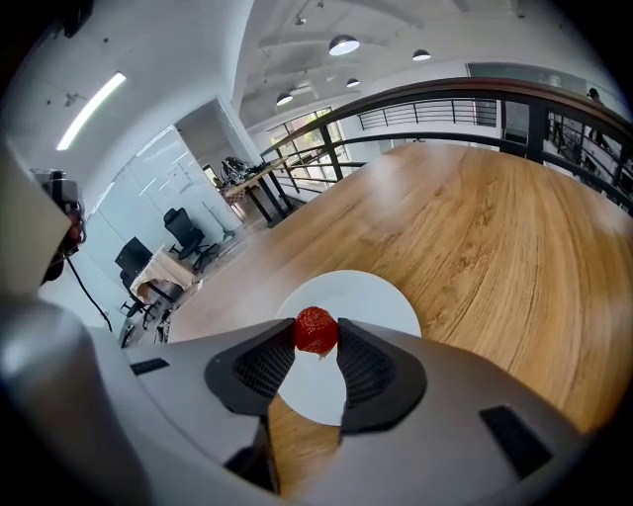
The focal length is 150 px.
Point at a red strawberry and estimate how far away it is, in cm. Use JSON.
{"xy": [315, 330], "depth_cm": 8.5}
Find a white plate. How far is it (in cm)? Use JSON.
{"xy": [370, 296], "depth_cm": 15.1}
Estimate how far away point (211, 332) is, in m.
0.212
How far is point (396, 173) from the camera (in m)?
0.313
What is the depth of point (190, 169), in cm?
158.8
